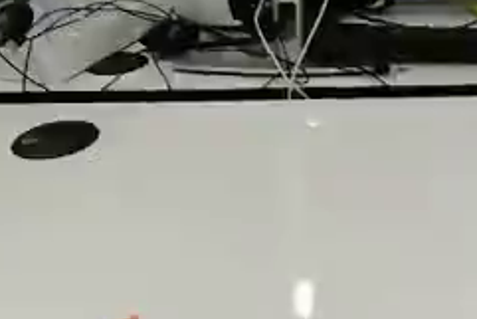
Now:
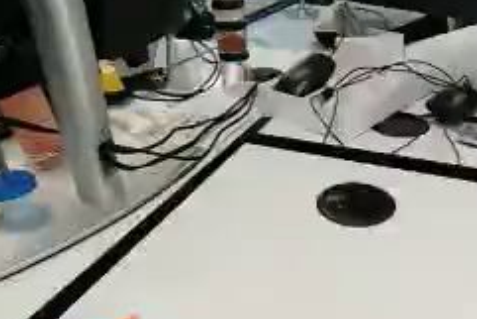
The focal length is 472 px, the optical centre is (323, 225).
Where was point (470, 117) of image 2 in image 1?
[186, 47]
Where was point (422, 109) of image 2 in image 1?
[139, 46]
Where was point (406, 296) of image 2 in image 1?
[89, 206]
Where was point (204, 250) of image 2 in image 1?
out of view
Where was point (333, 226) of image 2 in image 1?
[28, 165]
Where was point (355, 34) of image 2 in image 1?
out of view
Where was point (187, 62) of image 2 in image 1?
out of view
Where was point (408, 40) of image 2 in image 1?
out of view
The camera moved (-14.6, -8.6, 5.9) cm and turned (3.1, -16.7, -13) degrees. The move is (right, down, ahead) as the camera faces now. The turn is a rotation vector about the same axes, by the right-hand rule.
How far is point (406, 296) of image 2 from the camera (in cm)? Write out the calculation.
Match in image 1: (89, 206)
Lens distortion: small
With the camera's turn undone = (89, 206) rotated by (-3.1, 16.7, 13) degrees = (248, 199)
Parallax in x = 248 - 406 = -158 px
Pixels from centre = 248 - 323 = -75 px
Depth = (focal length * move right - pixels from centre * move ahead) / parallax = (472 * (-14.6) - (-75) * 5.9) / (-158) = (-6891.2 - (-442.5)) / (-158) = -6448.7 / (-158) = 40.8 cm
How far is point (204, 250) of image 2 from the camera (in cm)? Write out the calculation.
Match in image 1: out of view, so can't triangulate
Depth by eye ≈ 45.8 cm
